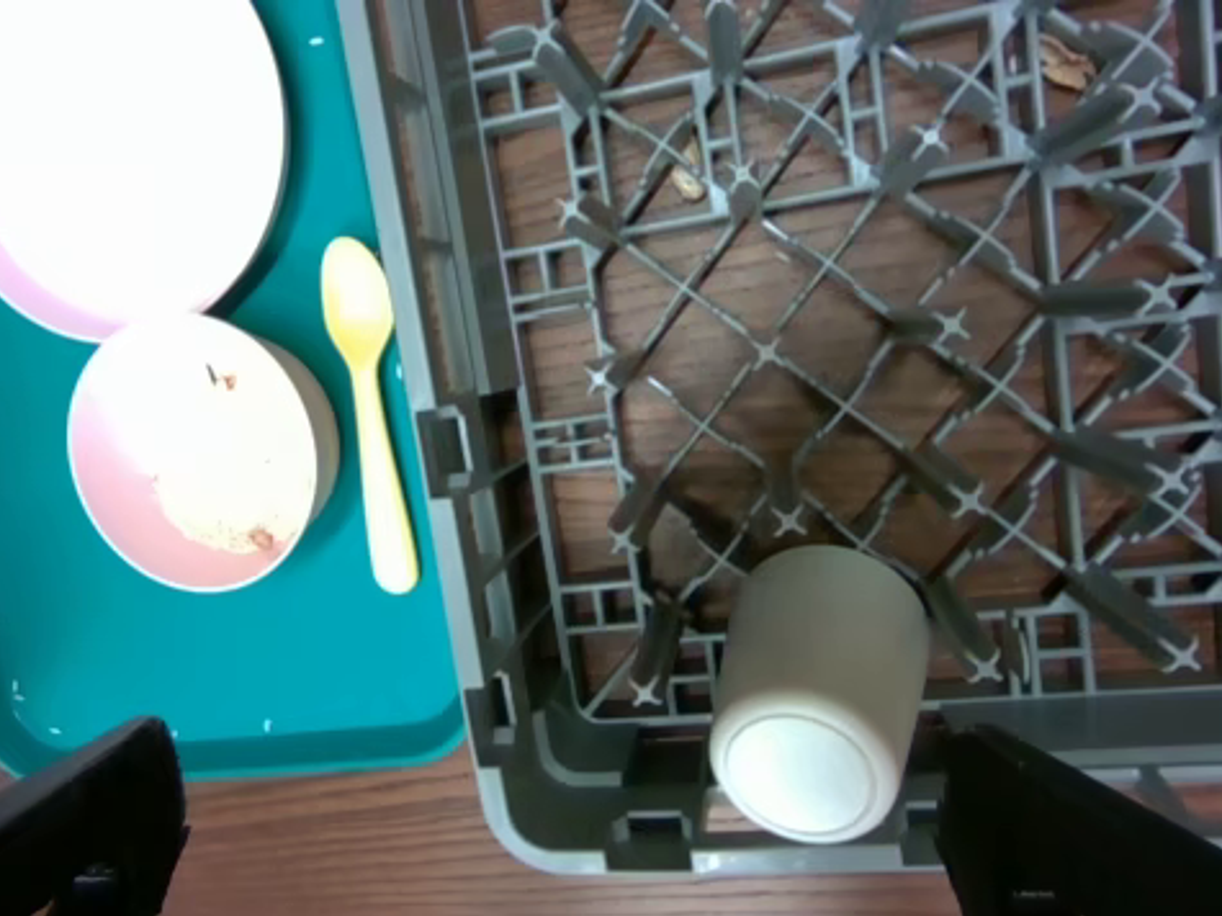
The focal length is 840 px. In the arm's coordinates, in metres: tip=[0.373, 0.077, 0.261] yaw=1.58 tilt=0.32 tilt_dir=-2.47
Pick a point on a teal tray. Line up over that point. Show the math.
Teal tray: pixel (294, 672)
Going straight down, the gripper lands at: (689, 438)
Offset right in the image: about -0.190 m
Offset up in the image: about -0.127 m
Image right, in the arm's axes = (cos(yaw), sin(yaw)) = (cos(1.58), sin(1.58)) = (-0.009, 1.000)
Image up, in the arm's axes = (-sin(yaw), cos(yaw)) = (-1.000, -0.009)
Move = offset right * image right + offset up * image up = -0.190 * (-0.009, 1.000) + (-0.127) * (-1.000, -0.009) = (0.129, -0.189) m
New position = tip + move = (0.373, 0.077) + (0.129, -0.189) = (0.502, -0.112) m
Distance to move = sqrt(0.129^2 + (-0.189)^2) = 0.229 m
Lined up before moving (within 0.02 m)? 0.229 >= 0.02, so no
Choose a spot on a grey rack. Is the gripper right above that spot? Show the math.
Grey rack: pixel (1048, 268)
Going straight down, the gripper lands at: (689, 438)
Offset right in the image: about 0.127 m
Offset up in the image: about 0.068 m
Image right, in the arm's axes = (cos(yaw), sin(yaw)) = (cos(1.58), sin(1.58)) = (-0.009, 1.000)
Image up, in the arm's axes = (-sin(yaw), cos(yaw)) = (-1.000, -0.009)
Move = offset right * image right + offset up * image up = 0.127 * (-0.009, 1.000) + 0.068 * (-1.000, -0.009) = (-0.069, 0.126) m
New position = tip + move = (0.373, 0.077) + (-0.069, 0.126) = (0.304, 0.203) m
Distance to move = sqrt((-0.069)^2 + 0.126^2) = 0.144 m
Lined up (within 0.02 m)? 0.144 >= 0.02, so no
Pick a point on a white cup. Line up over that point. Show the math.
White cup: pixel (832, 634)
Going straight down, the gripper lands at: (689, 438)
Offset right in the image: about 0.053 m
Offset up in the image: about -0.050 m
Image right, in the arm's axes = (cos(yaw), sin(yaw)) = (cos(1.58), sin(1.58)) = (-0.009, 1.000)
Image up, in the arm's axes = (-sin(yaw), cos(yaw)) = (-1.000, -0.009)
Move = offset right * image right + offset up * image up = 0.053 * (-0.009, 1.000) + (-0.050) * (-1.000, -0.009) = (0.050, 0.053) m
New position = tip + move = (0.373, 0.077) + (0.050, 0.053) = (0.423, 0.130) m
Distance to move = sqrt(0.050^2 + 0.053^2) = 0.073 m
Lined up before moving (within 0.02 m)? 0.073 >= 0.02, so no
